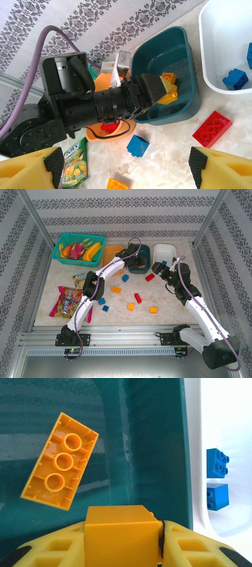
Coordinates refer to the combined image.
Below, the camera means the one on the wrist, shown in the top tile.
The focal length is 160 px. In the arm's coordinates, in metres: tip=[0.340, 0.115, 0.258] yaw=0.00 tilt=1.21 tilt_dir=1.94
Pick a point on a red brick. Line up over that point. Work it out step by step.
Red brick: at (212, 128)
Where the gripper would land: (234, 184)
Error right in the picture ≈ 0.000 m
Error up in the picture ≈ 0.087 m
Picture right, in the arm's axes = (cos(yaw), sin(yaw)) = (cos(0.00), sin(0.00)) = (1.000, 0.000)
Picture up, in the arm's axes = (-sin(yaw), cos(yaw)) = (0.000, 1.000)
Move = error right × picture right + error up × picture up = 0.000 × (1.000, 0.000) + 0.087 × (0.000, 1.000) = (0.000, 0.087) m
New position = tip + move = (0.340, 0.115) + (0.000, 0.087) = (0.340, 0.202) m
Length of the move = √(0.000² + 0.087²) = 0.087 m
Lined up before the move (within 0.02 m)? 0.087 ≥ 0.02, so no
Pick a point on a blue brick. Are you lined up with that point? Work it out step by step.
Blue brick: at (137, 145)
Where the gripper would land: (234, 184)
Error right in the picture ≈ -0.165 m
Error up in the picture ≈ 0.088 m
Picture right, in the arm's axes = (cos(yaw), sin(yaw)) = (cos(0.00), sin(0.00)) = (1.000, 0.000)
Picture up, in the arm's axes = (-sin(yaw), cos(yaw)) = (0.000, 1.000)
Move = error right × picture right + error up × picture up = -0.165 × (1.000, 0.000) + 0.088 × (0.000, 1.000) = (-0.165, 0.088) m
New position = tip + move = (0.340, 0.115) + (-0.165, 0.088) = (0.175, 0.203) m
Length of the move = √((-0.165)² + 0.088²) = 0.187 m
Lined up (within 0.02 m)? 0.187 ≥ 0.02, so no
